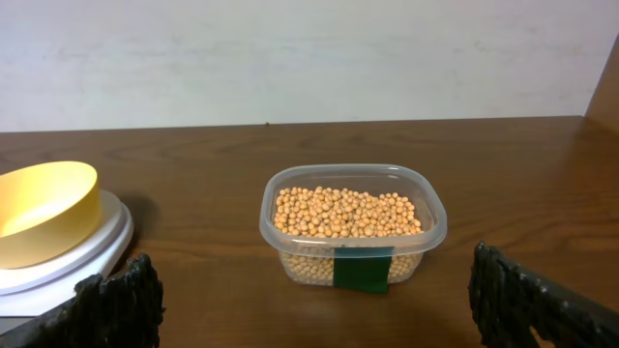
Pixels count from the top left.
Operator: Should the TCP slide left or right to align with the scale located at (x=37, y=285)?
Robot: Left.
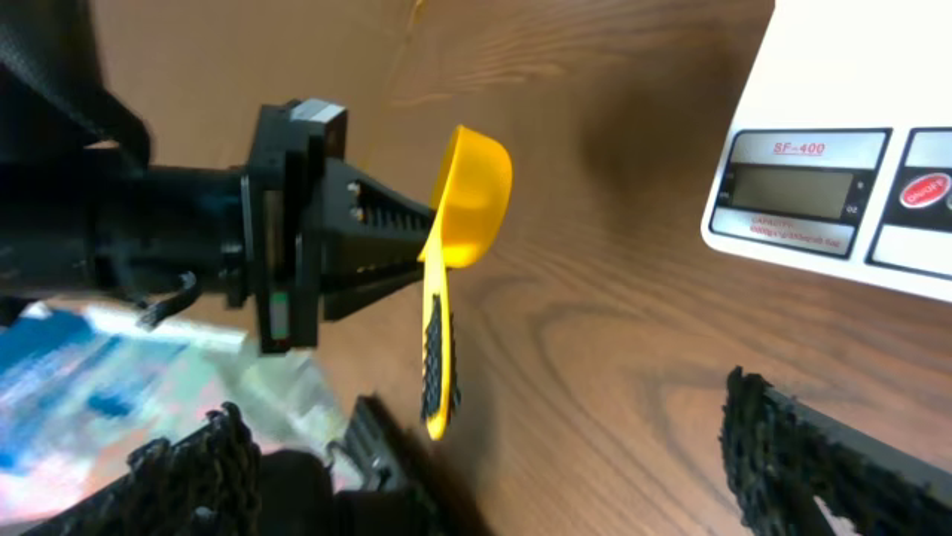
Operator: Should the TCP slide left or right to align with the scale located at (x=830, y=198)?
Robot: Right.
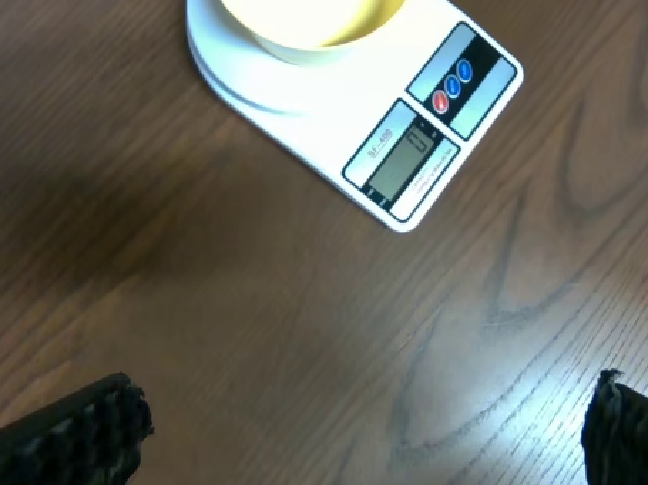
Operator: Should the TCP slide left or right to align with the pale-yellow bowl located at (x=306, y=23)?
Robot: Left.
